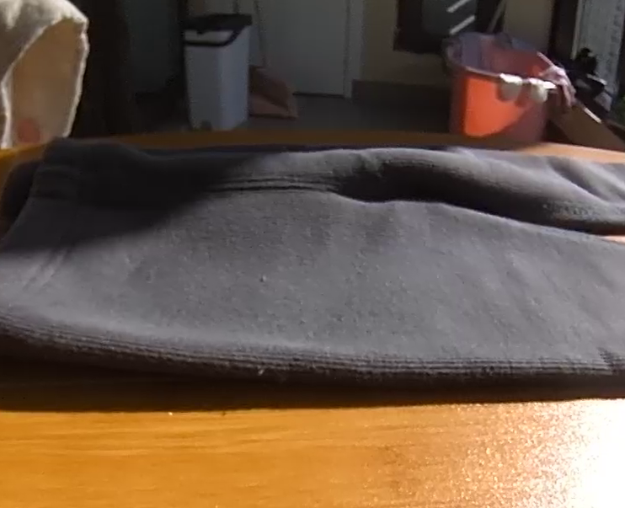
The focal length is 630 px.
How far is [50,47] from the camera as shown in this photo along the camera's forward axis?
19.13 inches

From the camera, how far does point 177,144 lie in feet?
1.365

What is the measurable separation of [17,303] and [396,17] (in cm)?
255.5

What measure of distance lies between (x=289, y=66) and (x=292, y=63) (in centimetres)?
1.8

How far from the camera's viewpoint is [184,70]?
6.883 ft

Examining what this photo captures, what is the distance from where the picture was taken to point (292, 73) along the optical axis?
8.375 feet

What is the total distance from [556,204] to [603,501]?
0.643ft

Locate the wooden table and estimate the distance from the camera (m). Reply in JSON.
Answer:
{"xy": [228, 498], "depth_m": 0.163}

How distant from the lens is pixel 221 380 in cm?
20.6

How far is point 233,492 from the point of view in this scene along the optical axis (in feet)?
0.544

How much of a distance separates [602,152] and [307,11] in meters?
2.185

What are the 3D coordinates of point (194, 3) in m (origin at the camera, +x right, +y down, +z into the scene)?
(-0.448, -1.031, 2.394)

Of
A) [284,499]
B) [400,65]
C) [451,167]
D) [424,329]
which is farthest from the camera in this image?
[400,65]

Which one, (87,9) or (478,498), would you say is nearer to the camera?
(478,498)

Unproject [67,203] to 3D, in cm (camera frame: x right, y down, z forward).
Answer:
(-11.3, -2.7, 28.0)

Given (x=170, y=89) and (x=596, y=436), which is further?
(x=170, y=89)

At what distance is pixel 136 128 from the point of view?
1888 mm

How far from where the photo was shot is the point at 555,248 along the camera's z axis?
0.961ft
